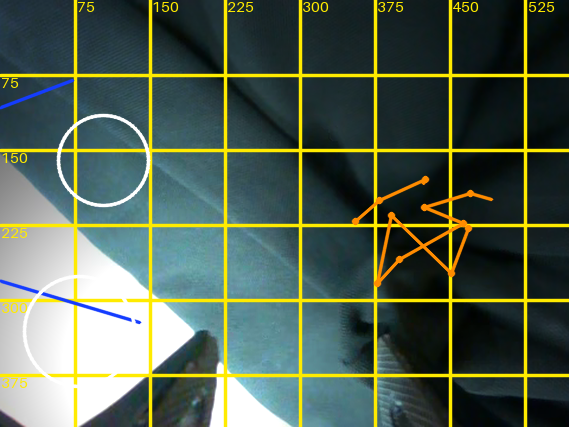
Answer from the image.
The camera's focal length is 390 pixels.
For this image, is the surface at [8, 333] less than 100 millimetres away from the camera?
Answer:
no
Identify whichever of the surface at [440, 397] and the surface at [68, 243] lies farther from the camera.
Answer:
the surface at [68, 243]
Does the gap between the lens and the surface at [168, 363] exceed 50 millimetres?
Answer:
yes
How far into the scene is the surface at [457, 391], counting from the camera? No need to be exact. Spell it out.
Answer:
sixty-two millimetres
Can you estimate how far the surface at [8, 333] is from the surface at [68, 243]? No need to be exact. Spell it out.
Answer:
one hundred nine millimetres
